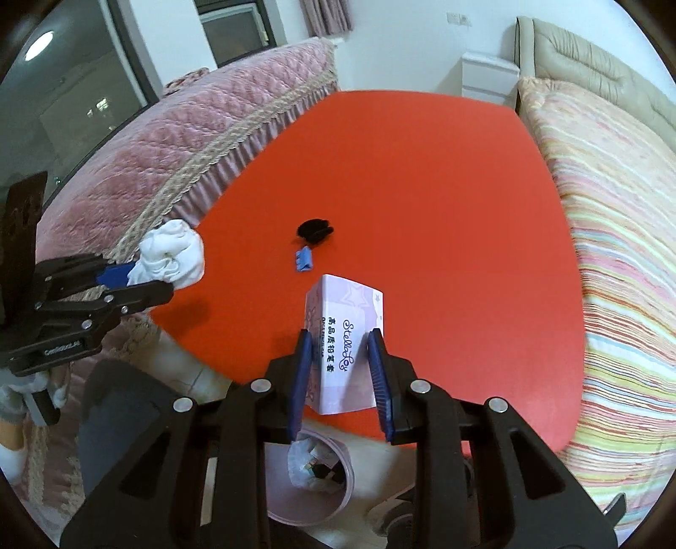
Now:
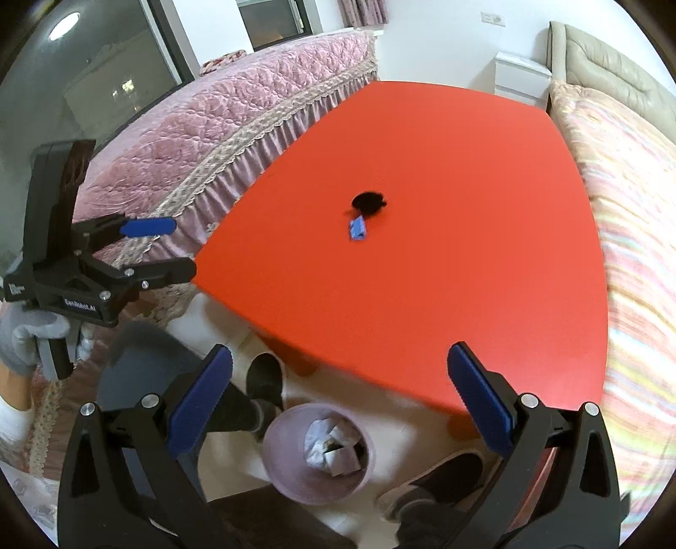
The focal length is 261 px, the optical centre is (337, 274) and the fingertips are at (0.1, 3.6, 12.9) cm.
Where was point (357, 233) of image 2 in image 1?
[302, 264]
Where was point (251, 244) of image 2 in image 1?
[204, 280]
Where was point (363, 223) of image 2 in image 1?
[309, 253]
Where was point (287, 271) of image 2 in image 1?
[236, 308]
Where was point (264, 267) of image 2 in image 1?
[216, 305]
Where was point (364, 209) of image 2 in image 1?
[309, 238]
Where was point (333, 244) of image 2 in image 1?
[279, 276]
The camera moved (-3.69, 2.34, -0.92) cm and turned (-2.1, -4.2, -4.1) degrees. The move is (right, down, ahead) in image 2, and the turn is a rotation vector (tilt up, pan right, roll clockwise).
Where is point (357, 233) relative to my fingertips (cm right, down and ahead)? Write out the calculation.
Match in image 1: (302, 264)
Lens distortion: small
With the camera's turn undone = (302, 264) rotated by (2.1, 4.2, 4.1) degrees = (322, 253)
Parallax in x = 322 − 357 = -35 px
Pixels from centre = 322 − 337 = -15 px
Depth = (focal length × move right − pixels from centre × move ahead) / parallax = (261 × (-3.69) − (-15) × (-0.92)) / (-35) = (-963.09 − 13.8) / (-35) = -976.89 / (-35) = 27.9 cm
Right of the camera = (x − centre x) × depth / focal length = (357 − 337) × 27.9 / 261 = 2.1 cm
Down from the camera = (y − centre y) × depth / focal length = (233 − 274) × 27.9 / 261 = -4.4 cm
Offset = (right, down, depth) − fingertips = (2.1, -4.4, 27.9) − (0.1, 3.6, 12.9) = (2.0, -8.0, 15.0) cm
Between the fingers? no
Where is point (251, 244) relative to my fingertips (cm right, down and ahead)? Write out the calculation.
Match in image 1: (204, 280)
Lens distortion: too large to triangulate
Depth by eye ≈ 32.0 cm
Right of the camera ≈ -11.0 cm
Down from the camera ≈ -3.8 cm
Offset = (right, down, depth) − fingertips = (-11.0, -3.8, 32.0) − (0.1, 3.6, 12.9) = (-11.1, -7.4, 19.1) cm
Between the fingers? no
